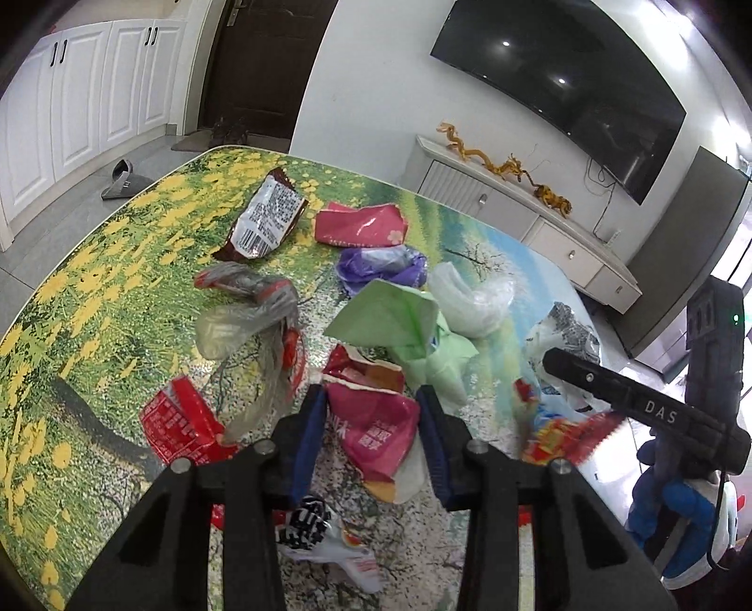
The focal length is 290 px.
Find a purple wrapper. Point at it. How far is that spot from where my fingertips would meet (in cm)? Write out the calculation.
Where the fingertips would meet: at (371, 392), depth ~ 13.1 cm
Purple wrapper: at (400, 263), depth ~ 20.0 cm
Forward = object depth - fingertip depth = 20.0 - 13.1 = 6.9 cm
Right of the fingertips ~ 2.0 cm
Down from the fingertips ~ -7.2 cm
Distance = sqrt(forward**2 + right**2 + down**2) = sqrt(6.9**2 + 2.0**2 + (-7.2)**2) = 10.2 cm
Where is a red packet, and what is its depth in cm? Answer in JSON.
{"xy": [181, 427], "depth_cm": 8.6}
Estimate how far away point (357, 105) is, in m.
1.096
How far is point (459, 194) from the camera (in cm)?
110.7
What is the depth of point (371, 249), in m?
0.201
